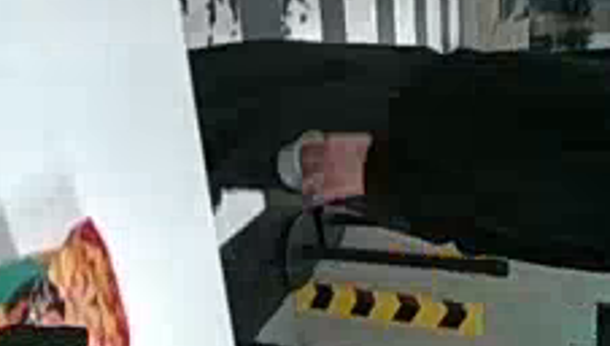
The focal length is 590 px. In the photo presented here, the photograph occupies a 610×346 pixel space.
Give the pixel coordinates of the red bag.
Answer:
(98,341)

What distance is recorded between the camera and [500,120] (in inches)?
31.76

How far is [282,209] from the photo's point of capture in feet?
8.07

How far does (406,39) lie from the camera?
4142 millimetres

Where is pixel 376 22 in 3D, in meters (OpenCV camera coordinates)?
(0.430, -0.905, 3.488)

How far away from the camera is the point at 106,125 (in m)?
0.47

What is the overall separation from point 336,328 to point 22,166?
2353 mm

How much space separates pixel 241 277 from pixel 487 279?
1057 mm

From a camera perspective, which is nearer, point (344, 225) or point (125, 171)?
point (125, 171)

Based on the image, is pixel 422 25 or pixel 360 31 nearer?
pixel 360 31

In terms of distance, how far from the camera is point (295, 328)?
2640mm

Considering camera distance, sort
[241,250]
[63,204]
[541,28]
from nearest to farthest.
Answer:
[63,204] < [241,250] < [541,28]

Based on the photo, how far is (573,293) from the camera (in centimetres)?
239.3

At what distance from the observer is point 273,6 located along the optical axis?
2298mm

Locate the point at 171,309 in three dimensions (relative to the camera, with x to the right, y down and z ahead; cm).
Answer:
(-12.5, 12.7, 55.4)

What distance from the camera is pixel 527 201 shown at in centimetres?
78.1

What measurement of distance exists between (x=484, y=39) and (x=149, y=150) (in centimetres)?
680.3

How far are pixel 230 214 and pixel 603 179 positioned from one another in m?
1.50
